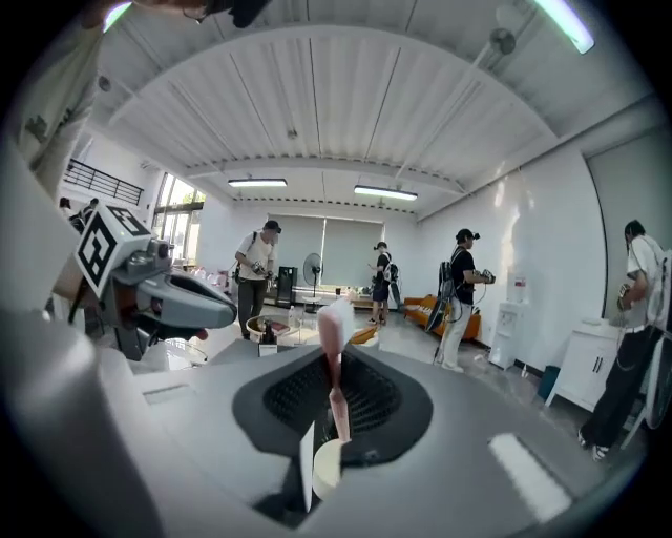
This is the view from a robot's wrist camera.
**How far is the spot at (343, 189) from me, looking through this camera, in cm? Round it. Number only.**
323

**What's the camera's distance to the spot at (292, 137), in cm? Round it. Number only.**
169

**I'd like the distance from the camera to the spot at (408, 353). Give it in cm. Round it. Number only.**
202

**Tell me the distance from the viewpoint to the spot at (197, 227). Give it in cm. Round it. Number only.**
414

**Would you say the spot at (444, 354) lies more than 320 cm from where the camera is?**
no

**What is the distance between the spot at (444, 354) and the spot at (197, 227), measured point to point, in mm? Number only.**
6875

